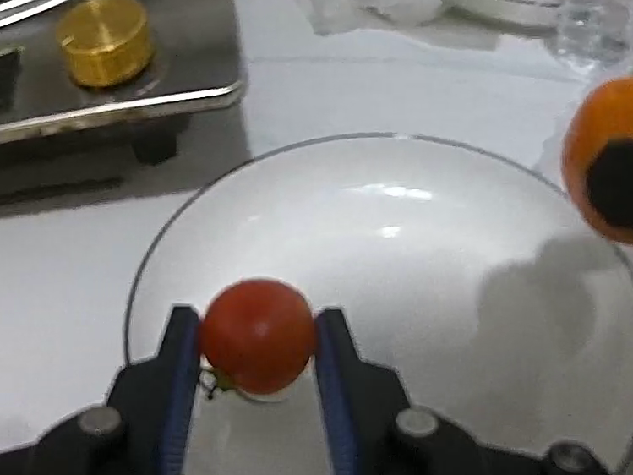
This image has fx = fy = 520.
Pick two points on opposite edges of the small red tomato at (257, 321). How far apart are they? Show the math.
Actual size ≈ 2.8 cm
Endpoints: (257, 278), (257, 395)
Size in pixels = 395 - 278 = 117 px
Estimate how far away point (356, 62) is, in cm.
35.6
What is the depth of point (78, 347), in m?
0.19
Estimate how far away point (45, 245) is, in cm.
23.4
